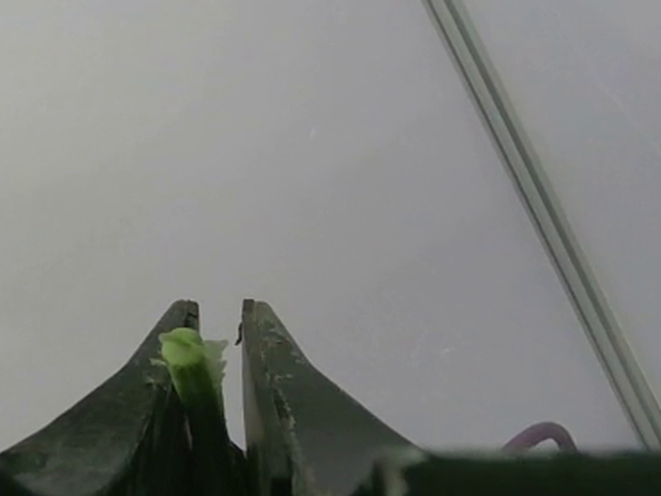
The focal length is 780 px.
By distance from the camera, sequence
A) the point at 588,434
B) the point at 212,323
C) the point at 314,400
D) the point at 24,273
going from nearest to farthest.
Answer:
the point at 314,400
the point at 24,273
the point at 212,323
the point at 588,434

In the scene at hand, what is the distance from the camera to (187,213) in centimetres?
85.5

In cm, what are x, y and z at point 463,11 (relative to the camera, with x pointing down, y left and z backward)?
(-28.2, -15.5, -94.2)

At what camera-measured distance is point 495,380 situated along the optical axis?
988 millimetres

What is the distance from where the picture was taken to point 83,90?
0.813 meters

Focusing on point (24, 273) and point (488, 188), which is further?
point (488, 188)

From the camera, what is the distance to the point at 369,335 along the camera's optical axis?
36.67 inches

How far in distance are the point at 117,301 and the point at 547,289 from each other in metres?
0.530

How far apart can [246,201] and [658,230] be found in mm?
439

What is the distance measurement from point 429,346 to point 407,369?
39mm

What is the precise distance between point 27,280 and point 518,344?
23.35 inches

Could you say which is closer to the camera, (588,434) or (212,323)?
(212,323)

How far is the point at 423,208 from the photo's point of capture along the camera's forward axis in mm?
951

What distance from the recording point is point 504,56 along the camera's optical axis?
92.7 cm

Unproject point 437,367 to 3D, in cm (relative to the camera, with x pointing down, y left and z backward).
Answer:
(14.4, -12.5, -96.2)

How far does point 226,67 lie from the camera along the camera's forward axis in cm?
86.7

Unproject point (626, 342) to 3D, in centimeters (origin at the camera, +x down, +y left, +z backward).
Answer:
(11.7, -36.0, -101.8)

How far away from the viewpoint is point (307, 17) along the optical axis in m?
0.897

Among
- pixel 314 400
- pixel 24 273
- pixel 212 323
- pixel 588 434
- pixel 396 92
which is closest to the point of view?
pixel 314 400

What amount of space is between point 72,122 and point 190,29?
17.0 cm

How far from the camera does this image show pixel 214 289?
86.7 centimetres

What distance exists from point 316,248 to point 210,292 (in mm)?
134

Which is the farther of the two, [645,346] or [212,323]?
[645,346]
